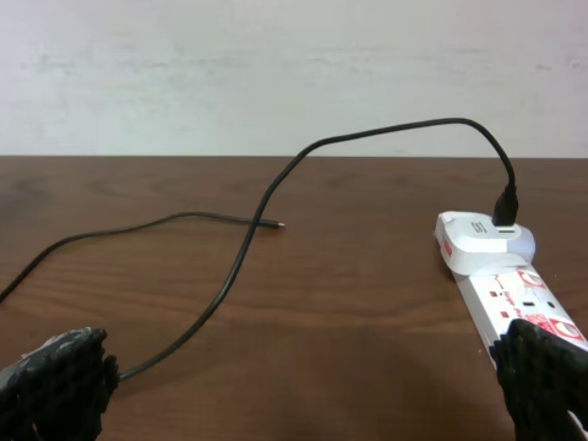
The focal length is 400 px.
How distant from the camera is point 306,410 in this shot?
0.257 meters

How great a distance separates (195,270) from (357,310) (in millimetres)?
158

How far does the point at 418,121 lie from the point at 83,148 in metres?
0.518

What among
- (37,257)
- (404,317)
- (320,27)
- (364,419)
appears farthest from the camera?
(320,27)

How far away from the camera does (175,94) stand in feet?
1.886

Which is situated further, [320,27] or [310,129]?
[310,129]

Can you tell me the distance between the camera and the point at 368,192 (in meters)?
0.499

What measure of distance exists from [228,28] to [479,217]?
395 mm

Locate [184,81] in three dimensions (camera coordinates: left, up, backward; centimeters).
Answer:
(15.7, 19.9, -56.5)

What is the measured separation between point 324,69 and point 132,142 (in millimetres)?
314

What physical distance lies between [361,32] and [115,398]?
49.2 cm

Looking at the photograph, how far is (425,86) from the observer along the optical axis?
54.9cm

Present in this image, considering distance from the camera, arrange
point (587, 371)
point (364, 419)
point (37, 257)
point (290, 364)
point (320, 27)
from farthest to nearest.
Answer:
point (320, 27) → point (37, 257) → point (290, 364) → point (364, 419) → point (587, 371)

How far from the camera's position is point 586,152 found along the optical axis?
58.3 centimetres

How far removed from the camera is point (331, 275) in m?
0.370

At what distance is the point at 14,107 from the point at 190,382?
55.9cm

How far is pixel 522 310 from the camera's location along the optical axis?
0.996ft

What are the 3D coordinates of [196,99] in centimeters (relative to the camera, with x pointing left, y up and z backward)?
(14.2, 17.6, -57.7)

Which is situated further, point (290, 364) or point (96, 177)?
point (96, 177)

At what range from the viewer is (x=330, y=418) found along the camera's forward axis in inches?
9.91

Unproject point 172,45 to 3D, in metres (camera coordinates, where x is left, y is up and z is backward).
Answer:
(0.167, 0.240, -0.541)

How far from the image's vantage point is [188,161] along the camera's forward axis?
604 mm

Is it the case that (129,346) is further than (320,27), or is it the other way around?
(320,27)
